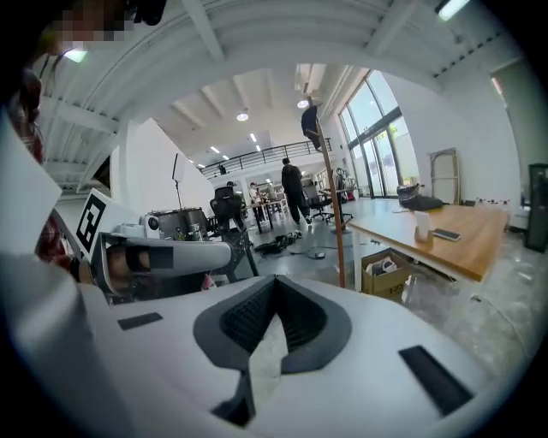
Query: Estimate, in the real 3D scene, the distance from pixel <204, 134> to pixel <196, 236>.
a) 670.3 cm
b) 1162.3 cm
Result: a
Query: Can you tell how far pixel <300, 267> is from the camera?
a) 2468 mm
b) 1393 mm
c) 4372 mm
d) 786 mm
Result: b
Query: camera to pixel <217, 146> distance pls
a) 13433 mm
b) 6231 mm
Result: b
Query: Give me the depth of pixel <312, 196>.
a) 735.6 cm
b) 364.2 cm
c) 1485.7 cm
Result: b
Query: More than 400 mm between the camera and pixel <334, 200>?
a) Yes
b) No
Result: a
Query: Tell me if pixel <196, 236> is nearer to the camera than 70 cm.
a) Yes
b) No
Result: b
